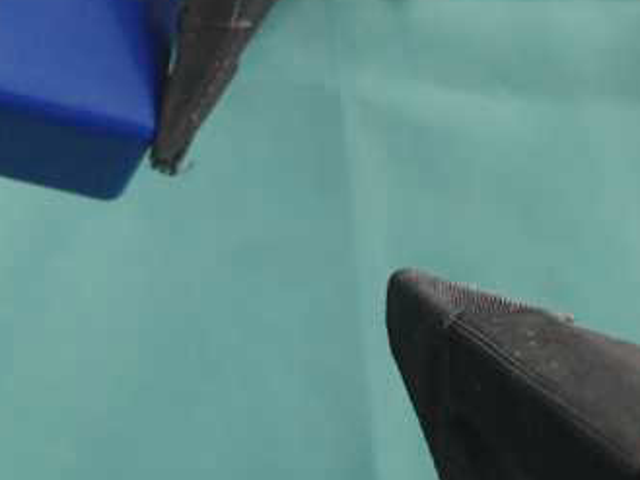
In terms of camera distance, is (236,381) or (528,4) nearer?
(236,381)

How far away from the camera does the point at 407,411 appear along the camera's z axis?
0.514m

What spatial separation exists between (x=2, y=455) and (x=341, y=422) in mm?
136

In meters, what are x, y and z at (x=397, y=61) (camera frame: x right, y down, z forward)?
(0.040, -0.093, 0.654)

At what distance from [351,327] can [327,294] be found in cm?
2.0

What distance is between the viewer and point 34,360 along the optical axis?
50.3 centimetres

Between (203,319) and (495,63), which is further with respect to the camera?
(495,63)

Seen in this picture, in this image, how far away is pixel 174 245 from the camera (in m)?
0.553

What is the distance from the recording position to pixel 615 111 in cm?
65.3

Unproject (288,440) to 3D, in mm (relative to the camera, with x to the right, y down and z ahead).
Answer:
(-12, 80, 496)

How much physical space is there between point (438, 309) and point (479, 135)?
1.607 ft

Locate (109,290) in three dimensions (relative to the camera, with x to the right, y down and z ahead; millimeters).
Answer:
(-91, 22, 532)

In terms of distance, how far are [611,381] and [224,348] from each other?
41.3 centimetres

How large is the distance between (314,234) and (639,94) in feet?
0.673

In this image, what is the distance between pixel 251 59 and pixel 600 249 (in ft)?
0.648

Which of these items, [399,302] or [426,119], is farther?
[426,119]

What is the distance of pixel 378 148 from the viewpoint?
611 millimetres

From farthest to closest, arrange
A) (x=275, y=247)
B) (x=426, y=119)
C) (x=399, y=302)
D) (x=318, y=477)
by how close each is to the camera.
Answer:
1. (x=426, y=119)
2. (x=275, y=247)
3. (x=318, y=477)
4. (x=399, y=302)

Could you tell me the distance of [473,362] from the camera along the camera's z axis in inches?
5.29

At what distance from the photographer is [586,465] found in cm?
10.7

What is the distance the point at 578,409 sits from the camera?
0.109m

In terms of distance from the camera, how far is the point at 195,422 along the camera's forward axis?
1.624 ft

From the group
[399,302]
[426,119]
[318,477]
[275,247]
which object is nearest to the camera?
[399,302]
